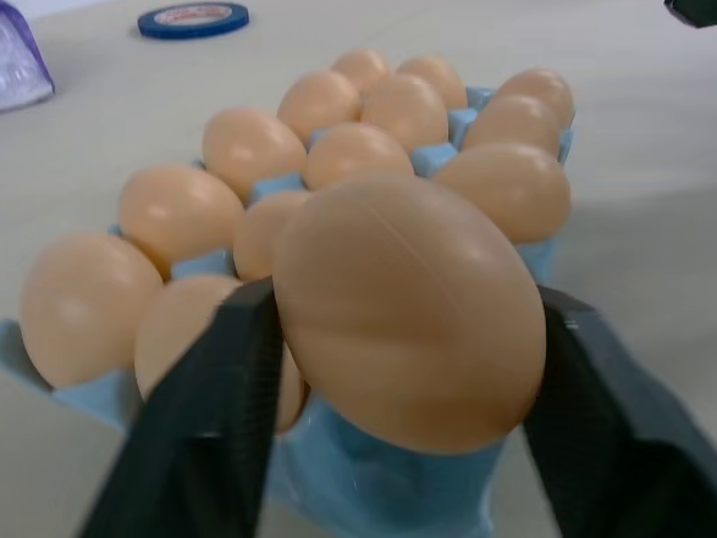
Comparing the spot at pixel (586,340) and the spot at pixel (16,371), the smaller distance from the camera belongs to the spot at pixel (586,340).
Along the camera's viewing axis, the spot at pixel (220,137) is 20.1 cm out.
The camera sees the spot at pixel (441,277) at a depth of 7.4 cm.
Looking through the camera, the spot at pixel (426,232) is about 7.6 cm away.
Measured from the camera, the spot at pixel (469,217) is 8.1 cm away.
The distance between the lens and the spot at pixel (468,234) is 7.7 cm.
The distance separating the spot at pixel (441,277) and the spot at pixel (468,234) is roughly 0.9 cm.
